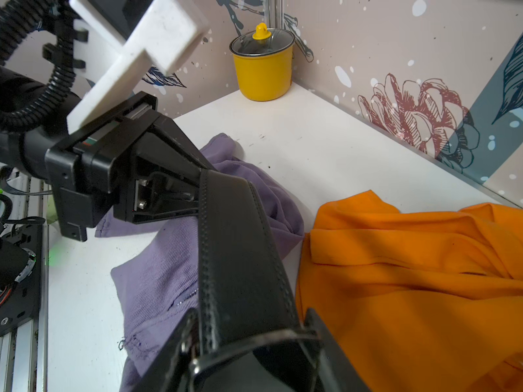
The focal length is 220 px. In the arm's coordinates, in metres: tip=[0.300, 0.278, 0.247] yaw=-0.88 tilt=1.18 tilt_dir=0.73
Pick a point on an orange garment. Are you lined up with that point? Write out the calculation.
Orange garment: pixel (436, 293)
Going straight down, the gripper lands at: (270, 369)
Offset right in the picture ≈ 0.198 m
Offset up in the picture ≈ 0.064 m
Picture right, in the arm's axes = (cos(yaw), sin(yaw)) = (cos(-0.88), sin(-0.88)) = (0.637, -0.771)
Picture up, in the arm's axes = (-sin(yaw), cos(yaw)) = (0.771, 0.637)
Move = offset right × picture right + offset up × picture up = 0.198 × (0.637, -0.771) + 0.064 × (0.771, 0.637) = (0.175, -0.112) m
New position = tip + move = (0.300, 0.278) + (0.175, -0.112) = (0.475, 0.166) m
Length of the move = √(0.175² + (-0.112)²) = 0.208 m
Lined up (within 0.02 m)? 0.208 ≥ 0.02, so no
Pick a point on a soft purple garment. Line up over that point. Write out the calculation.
Soft purple garment: pixel (155, 281)
Going straight down, the gripper lands at: (270, 369)
Offset right in the picture ≈ -0.086 m
Offset up in the picture ≈ 0.043 m
Picture right, in the arm's axes = (cos(yaw), sin(yaw)) = (cos(-0.88), sin(-0.88)) = (0.637, -0.771)
Picture up, in the arm's axes = (-sin(yaw), cos(yaw)) = (0.771, 0.637)
Move = offset right × picture right + offset up × picture up = -0.086 × (0.637, -0.771) + 0.043 × (0.771, 0.637) = (-0.022, 0.094) m
New position = tip + move = (0.300, 0.278) + (-0.022, 0.094) = (0.278, 0.372) m
Length of the move = √((-0.022)² + 0.094²) = 0.097 m
Lined up already (within 0.02 m)? 0.097 ≥ 0.02, so no
